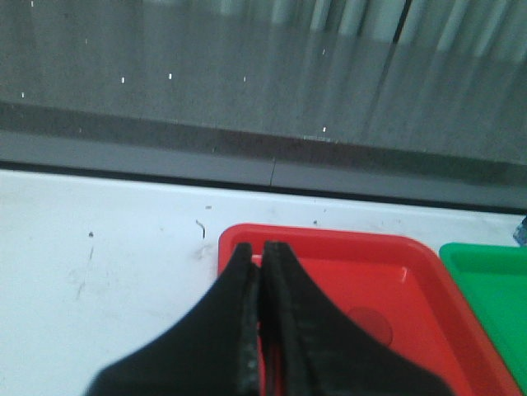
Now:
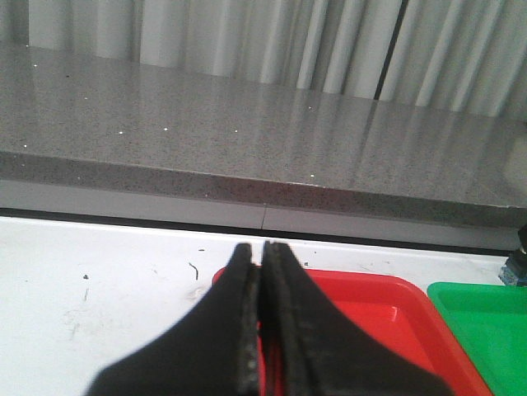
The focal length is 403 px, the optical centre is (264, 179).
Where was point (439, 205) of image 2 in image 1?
[457, 162]
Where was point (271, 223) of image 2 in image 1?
[280, 180]
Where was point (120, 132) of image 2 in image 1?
[122, 79]
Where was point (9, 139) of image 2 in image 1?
[5, 88]
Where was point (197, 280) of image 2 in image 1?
[204, 238]
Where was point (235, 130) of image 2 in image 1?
[244, 78]
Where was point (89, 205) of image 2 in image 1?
[92, 158]
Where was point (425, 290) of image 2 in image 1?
[437, 251]
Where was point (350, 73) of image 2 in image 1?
[368, 13]
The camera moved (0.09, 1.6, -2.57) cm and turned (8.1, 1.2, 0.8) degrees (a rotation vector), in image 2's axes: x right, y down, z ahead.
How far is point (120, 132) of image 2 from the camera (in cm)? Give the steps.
Match in image 1: (122, 79)
Lens distortion: small
With the camera's turn undone = (122, 79) rotated by (-8.1, -1.2, -0.8) degrees = (115, 139)
Parallax in y = 139 - 132 = 7 px, too small to triangulate
Estimated depth ~ 63.9 cm
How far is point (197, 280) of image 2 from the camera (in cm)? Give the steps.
Match in image 1: (204, 238)
Lens distortion: small
With the camera's turn undone = (204, 238) rotated by (-8.1, -1.2, -0.8) degrees = (195, 299)
Parallax in y = 299 - 280 = 19 px
Pixels from centre = 299 - 179 = 120 px
Depth = (focal length * move down - pixels from centre * move ahead) / parallax = (403 * 1.6 - 120 * (-2.57)) / 19 = (644.8 - (-308.4)) / 19 = 953.2 / 19 = 50.2 cm
